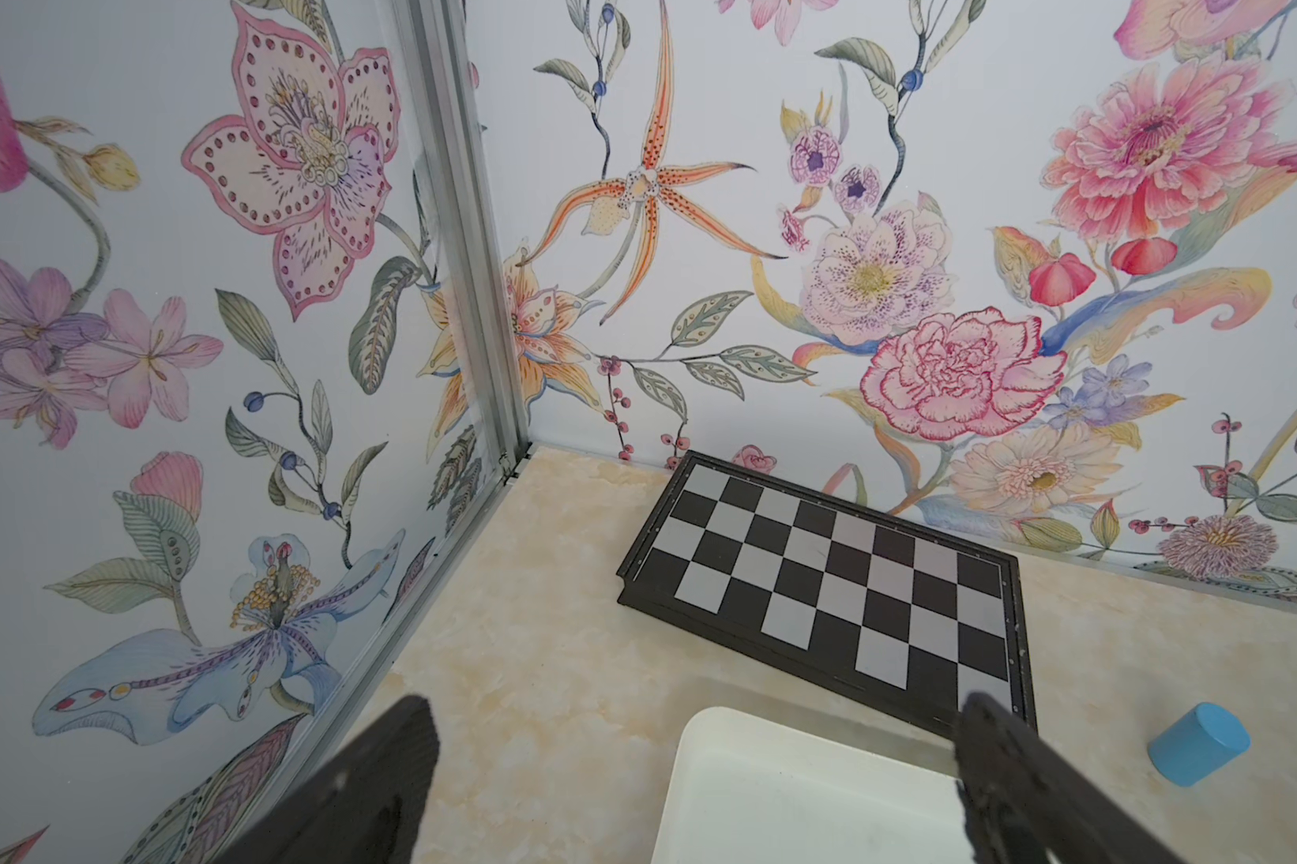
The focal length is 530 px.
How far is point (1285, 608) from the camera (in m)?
0.495
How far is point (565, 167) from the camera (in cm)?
43.8
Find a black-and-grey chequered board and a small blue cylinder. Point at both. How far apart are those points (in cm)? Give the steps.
Black-and-grey chequered board: at (876, 606), depth ~ 42.3 cm
Small blue cylinder: at (1208, 738), depth ~ 34.8 cm
Gap in the image plane ~ 20.1 cm
Depth gap = 42.3 - 34.8 = 7.5 cm
Total distance = sqrt(gap in the image plane**2 + depth gap**2) = sqrt(20.1**2 + 7.5**2) = 21.5 cm
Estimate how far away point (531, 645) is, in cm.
41.7
